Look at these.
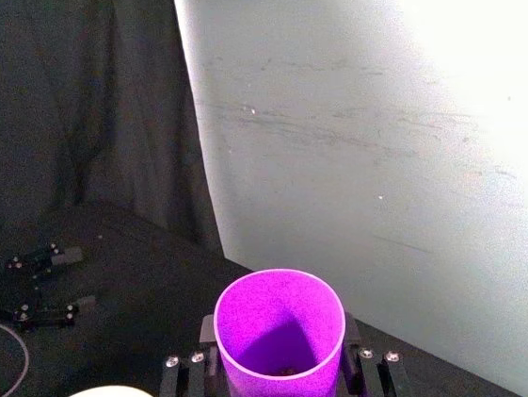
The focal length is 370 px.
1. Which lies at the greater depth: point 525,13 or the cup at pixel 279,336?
Point 525,13.
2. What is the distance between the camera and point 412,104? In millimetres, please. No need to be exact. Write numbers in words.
Six hundred forty-two millimetres.
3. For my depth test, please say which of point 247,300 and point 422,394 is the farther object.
Point 422,394.
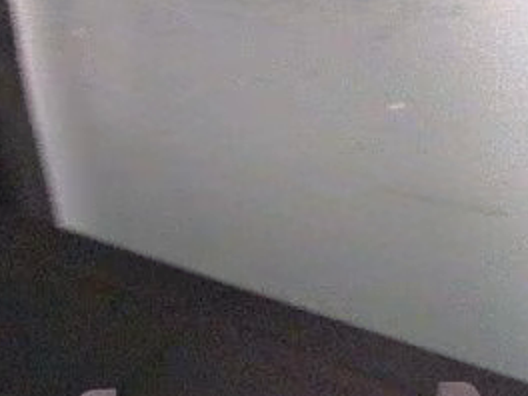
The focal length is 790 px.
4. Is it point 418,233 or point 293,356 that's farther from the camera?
Point 418,233.
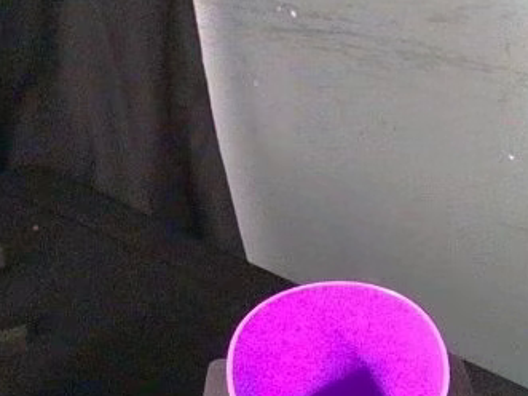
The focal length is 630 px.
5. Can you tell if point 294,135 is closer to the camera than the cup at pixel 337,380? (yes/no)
No.
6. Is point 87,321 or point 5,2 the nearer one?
Point 87,321.
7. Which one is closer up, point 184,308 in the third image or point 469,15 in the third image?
Point 184,308 in the third image.
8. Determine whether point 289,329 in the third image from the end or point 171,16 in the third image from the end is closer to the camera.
Point 289,329 in the third image from the end.
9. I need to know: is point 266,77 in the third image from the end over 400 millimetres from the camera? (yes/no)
Yes.
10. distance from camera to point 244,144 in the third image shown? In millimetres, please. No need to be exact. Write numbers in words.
One thousand forty-two millimetres.
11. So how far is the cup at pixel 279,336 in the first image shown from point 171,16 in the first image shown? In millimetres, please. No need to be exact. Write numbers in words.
Eight hundred twenty-nine millimetres.
